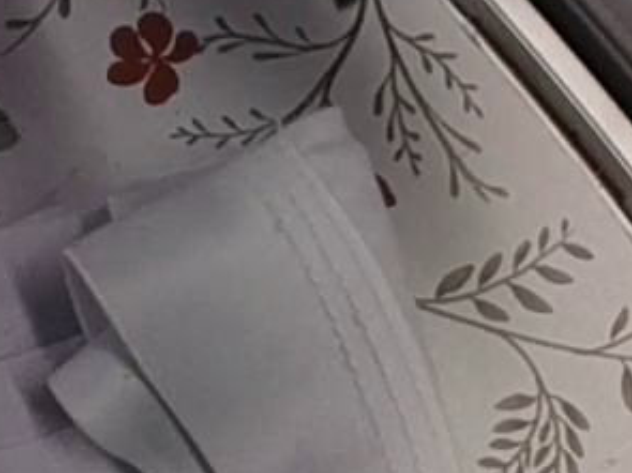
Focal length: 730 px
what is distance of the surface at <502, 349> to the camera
12.3 cm
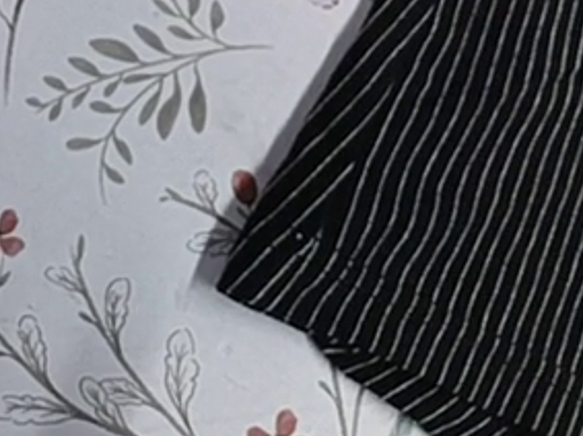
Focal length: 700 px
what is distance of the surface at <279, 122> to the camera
16.1 cm
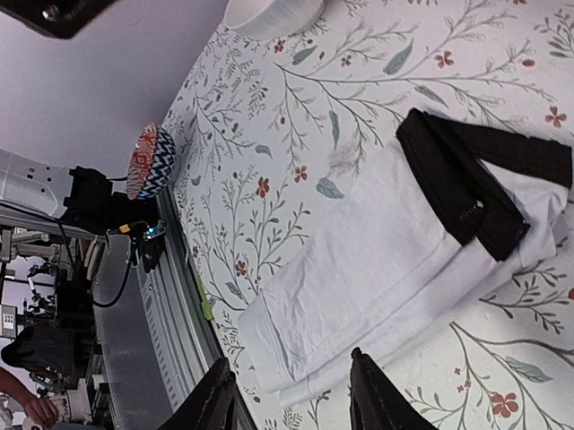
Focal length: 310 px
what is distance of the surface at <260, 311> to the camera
21.0 cm
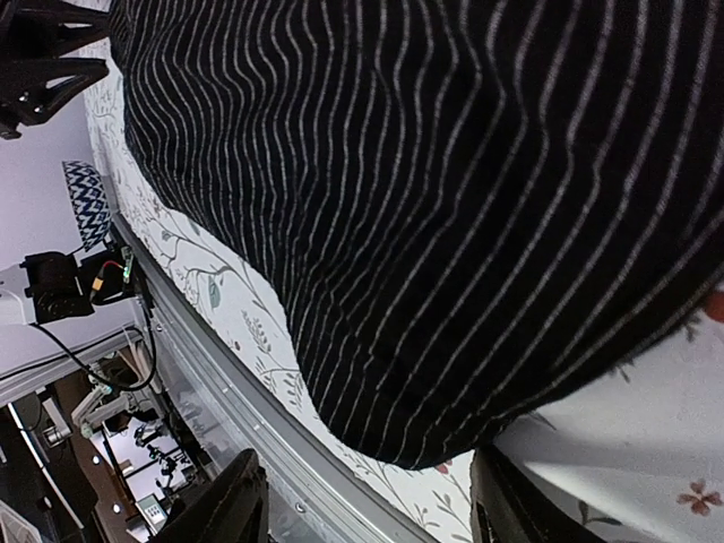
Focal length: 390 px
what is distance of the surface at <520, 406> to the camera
6.9 cm
